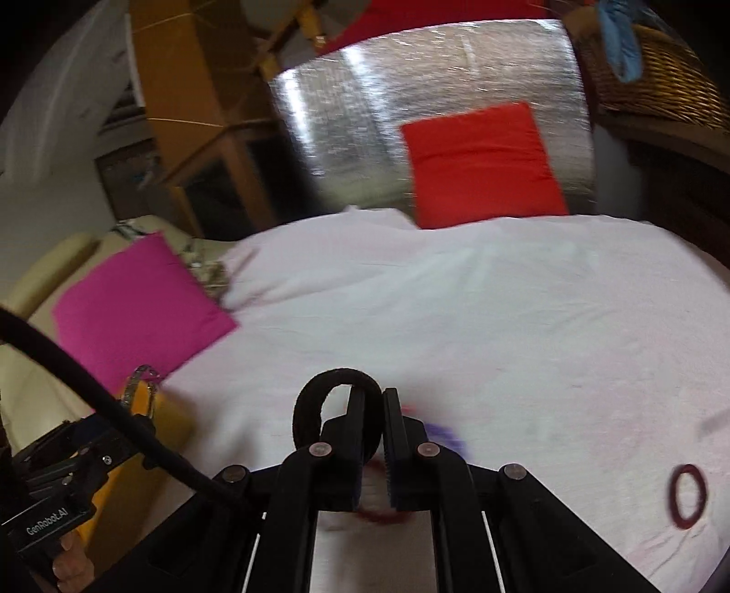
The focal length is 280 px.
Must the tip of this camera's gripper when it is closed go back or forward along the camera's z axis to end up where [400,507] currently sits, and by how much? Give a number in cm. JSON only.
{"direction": "back", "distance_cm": 6.2}

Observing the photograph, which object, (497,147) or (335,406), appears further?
(497,147)

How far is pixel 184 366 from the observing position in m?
0.446

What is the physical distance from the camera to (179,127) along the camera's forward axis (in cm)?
63.1

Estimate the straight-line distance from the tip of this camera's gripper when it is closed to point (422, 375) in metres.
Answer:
0.152

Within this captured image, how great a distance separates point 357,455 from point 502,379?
0.654 ft

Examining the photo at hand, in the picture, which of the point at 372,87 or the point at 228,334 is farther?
the point at 372,87

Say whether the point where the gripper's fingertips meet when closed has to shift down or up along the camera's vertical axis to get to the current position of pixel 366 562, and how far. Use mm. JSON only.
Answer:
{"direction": "down", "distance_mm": 134}

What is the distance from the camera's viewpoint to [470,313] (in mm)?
320

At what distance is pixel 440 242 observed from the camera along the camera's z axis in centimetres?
50.4

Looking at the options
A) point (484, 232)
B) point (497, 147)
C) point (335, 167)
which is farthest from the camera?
point (335, 167)

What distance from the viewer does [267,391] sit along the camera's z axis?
323 mm

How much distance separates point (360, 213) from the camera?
590 millimetres

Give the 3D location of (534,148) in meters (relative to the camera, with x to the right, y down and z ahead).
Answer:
(0.444, -0.467, 0.548)

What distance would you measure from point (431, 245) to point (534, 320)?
0.931ft

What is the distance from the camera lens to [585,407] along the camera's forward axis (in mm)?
177

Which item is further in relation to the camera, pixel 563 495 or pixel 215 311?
pixel 215 311

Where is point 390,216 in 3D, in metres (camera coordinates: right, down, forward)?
(0.045, -0.229, 0.577)

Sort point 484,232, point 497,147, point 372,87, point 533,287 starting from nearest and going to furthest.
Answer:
point 533,287
point 484,232
point 497,147
point 372,87

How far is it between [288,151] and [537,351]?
3.308 feet

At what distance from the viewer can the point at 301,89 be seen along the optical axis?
67.8 centimetres

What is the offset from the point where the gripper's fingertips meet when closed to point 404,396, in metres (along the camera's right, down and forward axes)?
(0.032, 0.034, 0.129)

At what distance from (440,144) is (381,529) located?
0.829m

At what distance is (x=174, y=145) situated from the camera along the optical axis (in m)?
0.682

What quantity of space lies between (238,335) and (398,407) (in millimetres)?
445

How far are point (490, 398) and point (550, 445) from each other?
0.070m

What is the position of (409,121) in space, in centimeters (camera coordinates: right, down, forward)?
(12.3, -61.8, 69.8)
